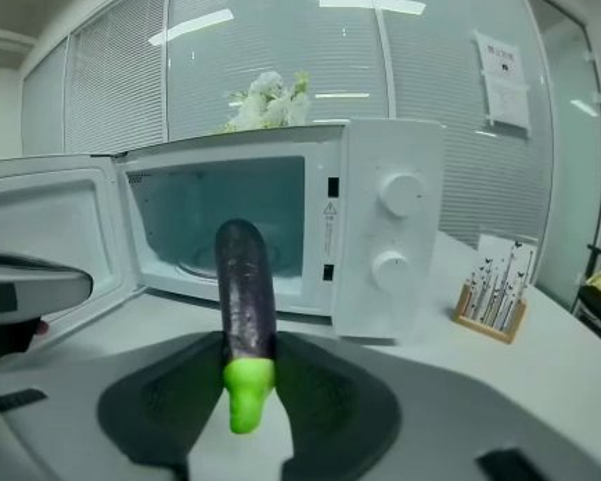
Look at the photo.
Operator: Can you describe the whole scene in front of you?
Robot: A white microwave with its door open stands on a white surface, and my gripper holds a dark purple eggplant with a bright green end in front of it. White flowers show above the microwave, and a card with butterfly patterns sits in a wooden holder to the right. Behind them are glass panels with blinds, and a paper notice is posted on the right.
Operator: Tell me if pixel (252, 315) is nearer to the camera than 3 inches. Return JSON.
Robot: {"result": false}
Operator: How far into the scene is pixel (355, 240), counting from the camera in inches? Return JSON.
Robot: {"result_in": 9}
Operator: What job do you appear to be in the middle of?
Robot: I seem to be moving an eggplant into or out of an open microwave.
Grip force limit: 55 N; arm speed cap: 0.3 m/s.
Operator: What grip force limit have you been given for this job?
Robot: 55 N
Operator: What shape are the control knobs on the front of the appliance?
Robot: The knobs are round.
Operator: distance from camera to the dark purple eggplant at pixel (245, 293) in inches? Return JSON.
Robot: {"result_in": 5}
